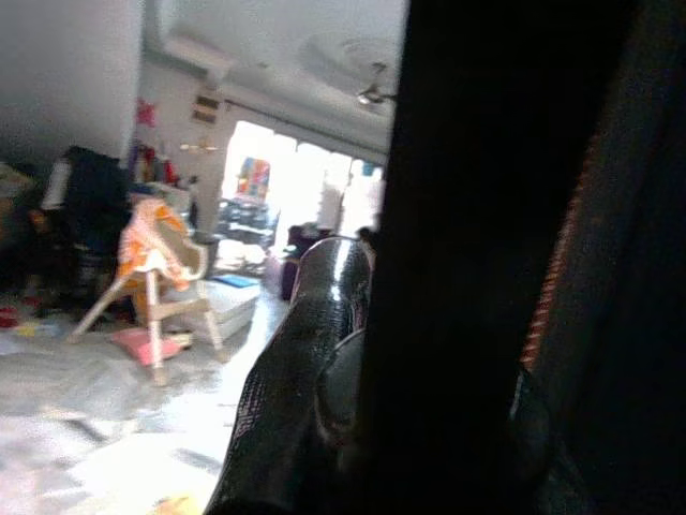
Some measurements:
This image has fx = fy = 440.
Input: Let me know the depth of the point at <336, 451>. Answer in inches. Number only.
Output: 2.4
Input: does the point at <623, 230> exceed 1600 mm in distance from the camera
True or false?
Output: false
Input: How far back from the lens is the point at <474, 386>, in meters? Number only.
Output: 0.053
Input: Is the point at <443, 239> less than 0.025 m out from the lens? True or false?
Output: false
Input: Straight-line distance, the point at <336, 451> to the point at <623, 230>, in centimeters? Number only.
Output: 83.2
